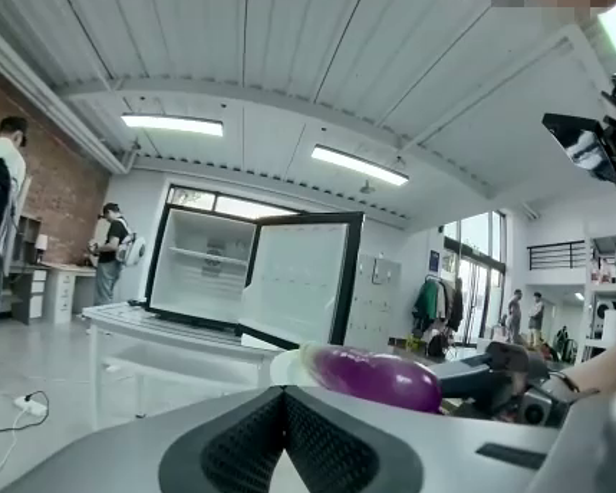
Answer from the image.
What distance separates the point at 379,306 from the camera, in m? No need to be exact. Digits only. 3.63
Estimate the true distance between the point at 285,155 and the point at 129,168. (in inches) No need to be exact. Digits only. 113
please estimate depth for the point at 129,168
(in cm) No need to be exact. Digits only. 317
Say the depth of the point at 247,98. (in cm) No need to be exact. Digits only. 194
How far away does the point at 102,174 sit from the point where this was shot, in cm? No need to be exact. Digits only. 285
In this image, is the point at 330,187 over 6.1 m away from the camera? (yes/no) no
